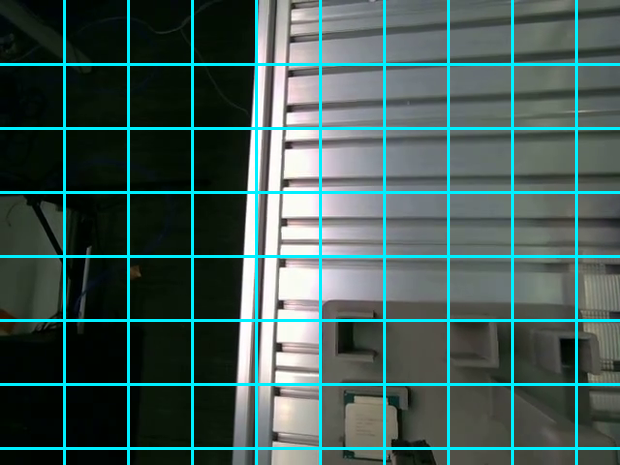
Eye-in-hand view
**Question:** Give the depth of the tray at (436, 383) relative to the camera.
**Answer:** Around 331 mm

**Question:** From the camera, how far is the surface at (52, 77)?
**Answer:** Around 1363 mm

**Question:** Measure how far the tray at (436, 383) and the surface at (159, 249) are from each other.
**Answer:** Around 1093 mm

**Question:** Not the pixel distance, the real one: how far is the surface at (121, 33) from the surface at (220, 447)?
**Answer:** Around 1430 mm

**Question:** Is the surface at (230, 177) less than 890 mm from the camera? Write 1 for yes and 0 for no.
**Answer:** 0

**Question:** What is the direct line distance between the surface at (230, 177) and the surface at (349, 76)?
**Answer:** Around 926 mm

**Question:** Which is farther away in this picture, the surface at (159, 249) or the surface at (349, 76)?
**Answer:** The surface at (159, 249)

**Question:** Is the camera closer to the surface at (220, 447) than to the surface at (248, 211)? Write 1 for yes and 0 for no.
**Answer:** 0

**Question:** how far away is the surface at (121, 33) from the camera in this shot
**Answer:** Around 1348 mm

